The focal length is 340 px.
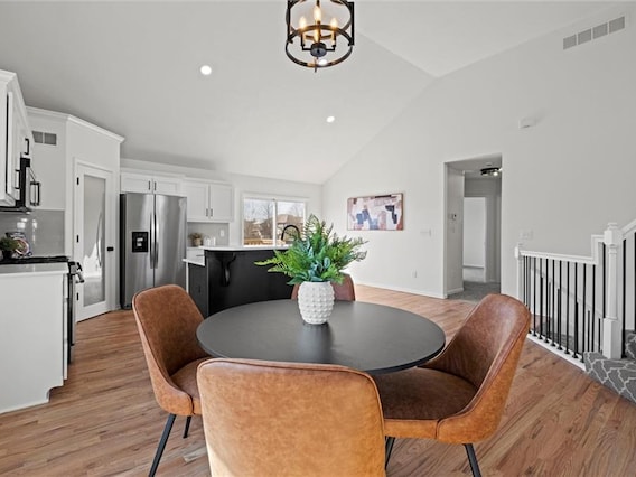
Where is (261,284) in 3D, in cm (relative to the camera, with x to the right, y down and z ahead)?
(-62, 51, 367)

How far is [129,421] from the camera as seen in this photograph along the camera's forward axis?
2034mm

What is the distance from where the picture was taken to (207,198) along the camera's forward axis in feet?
20.4

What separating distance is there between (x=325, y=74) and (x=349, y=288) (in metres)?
3.95

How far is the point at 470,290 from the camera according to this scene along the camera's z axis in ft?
22.0

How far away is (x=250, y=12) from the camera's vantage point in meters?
4.09

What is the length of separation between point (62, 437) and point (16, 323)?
2.67 ft

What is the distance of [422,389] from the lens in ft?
4.84

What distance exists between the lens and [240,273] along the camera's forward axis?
3528mm

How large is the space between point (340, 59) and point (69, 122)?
11.7 ft

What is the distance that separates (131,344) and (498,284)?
7128mm

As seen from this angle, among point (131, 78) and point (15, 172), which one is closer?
point (15, 172)

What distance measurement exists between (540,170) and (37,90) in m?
6.63

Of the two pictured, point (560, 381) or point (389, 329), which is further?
point (560, 381)

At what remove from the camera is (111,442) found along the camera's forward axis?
1823mm

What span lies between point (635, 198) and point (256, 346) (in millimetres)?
4795

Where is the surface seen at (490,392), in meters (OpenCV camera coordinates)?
(0.61, 0.55, 1.23)

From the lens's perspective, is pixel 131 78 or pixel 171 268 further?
pixel 171 268

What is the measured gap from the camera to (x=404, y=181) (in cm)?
664

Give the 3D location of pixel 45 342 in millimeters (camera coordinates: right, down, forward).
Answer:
(-1840, 699, 2204)

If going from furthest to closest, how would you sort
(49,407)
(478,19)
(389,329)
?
(478,19) > (49,407) > (389,329)

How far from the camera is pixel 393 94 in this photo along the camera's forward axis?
6104 millimetres

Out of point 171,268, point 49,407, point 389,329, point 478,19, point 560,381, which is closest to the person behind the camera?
point 389,329
